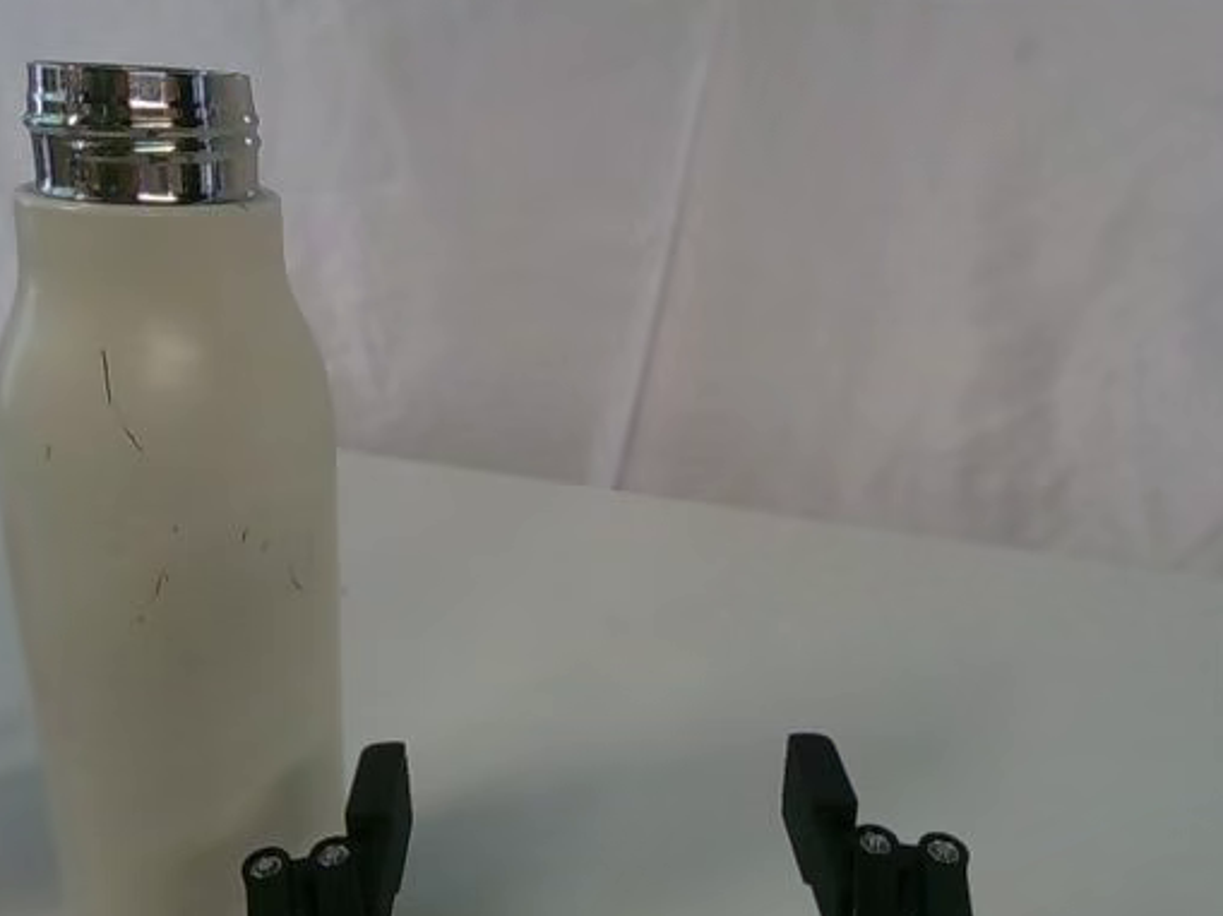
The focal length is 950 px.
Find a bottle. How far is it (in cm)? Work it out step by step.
Position in the image: (159, 421)
Opposite edges: (5, 545), (334, 540)
Size in pixels = sqrt((334 - 5)^2 + (545 - 540)^2) = 329 px
True size ≈ 6.1 cm
Depth = focal length * true size / size in pixels = 950 * 6.1 / 329 = 17.6 cm
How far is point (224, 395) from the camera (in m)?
0.170
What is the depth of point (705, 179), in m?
0.546
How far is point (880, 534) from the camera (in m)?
0.541
